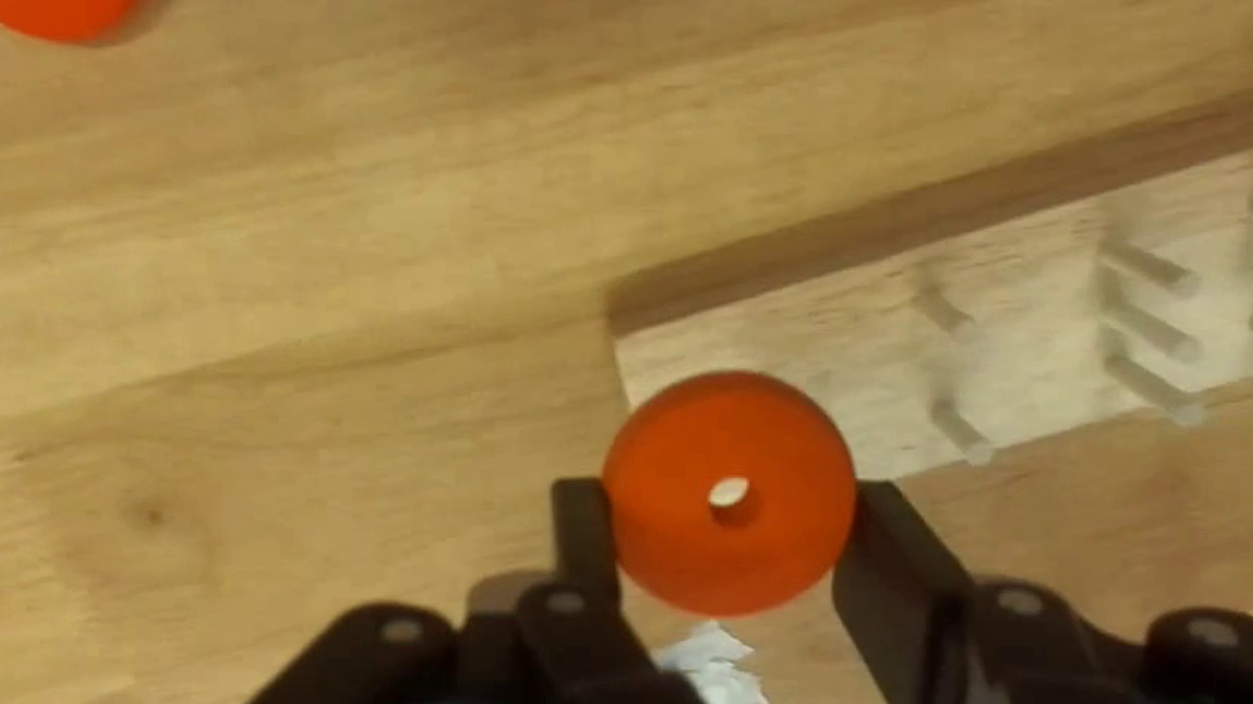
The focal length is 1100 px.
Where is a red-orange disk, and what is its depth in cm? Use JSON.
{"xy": [729, 460], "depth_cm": 15.3}
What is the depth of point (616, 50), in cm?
22.0
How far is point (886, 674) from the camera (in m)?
0.149
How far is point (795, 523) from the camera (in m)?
0.154
